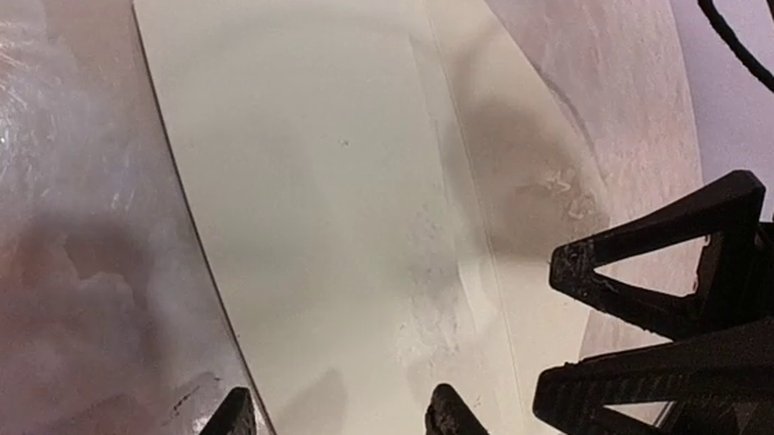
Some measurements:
Euclidean distance to the paper at (320, 101) from fingertips = 9 cm
